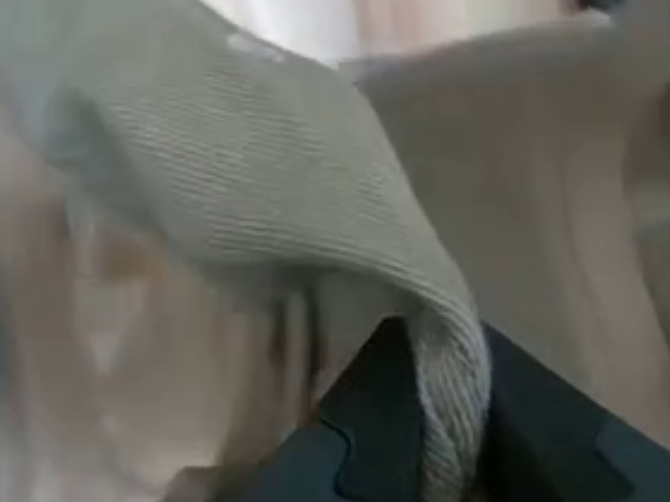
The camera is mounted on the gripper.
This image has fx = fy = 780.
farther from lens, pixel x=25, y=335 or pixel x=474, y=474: Pixel x=25, y=335.
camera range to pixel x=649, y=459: 0.066 meters.
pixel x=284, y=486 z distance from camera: 0.062 meters.
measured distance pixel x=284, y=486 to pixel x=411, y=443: 0.013 meters.
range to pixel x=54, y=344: 0.310 meters.
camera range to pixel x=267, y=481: 0.063 meters.
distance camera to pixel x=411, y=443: 0.069 meters.
